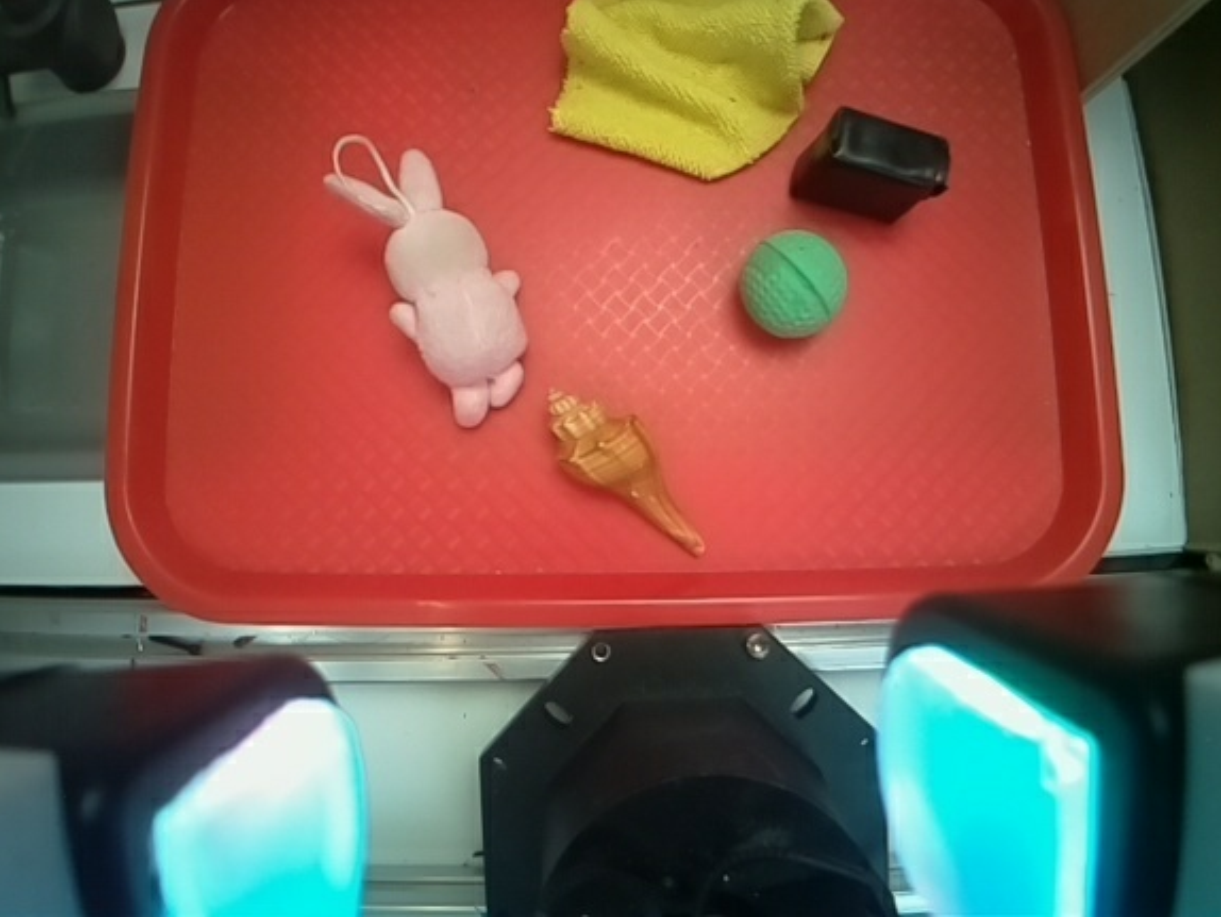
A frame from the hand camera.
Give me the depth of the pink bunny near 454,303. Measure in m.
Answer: Approximately 0.253 metres
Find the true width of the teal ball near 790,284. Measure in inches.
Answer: Approximately 1.5 inches
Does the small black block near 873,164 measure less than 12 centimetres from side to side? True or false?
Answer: True
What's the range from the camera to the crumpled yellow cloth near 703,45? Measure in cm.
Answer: Approximately 29.1 centimetres
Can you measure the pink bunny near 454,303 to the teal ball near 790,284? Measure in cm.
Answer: Approximately 12.3 centimetres
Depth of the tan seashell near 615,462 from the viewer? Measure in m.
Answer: Approximately 0.264 metres
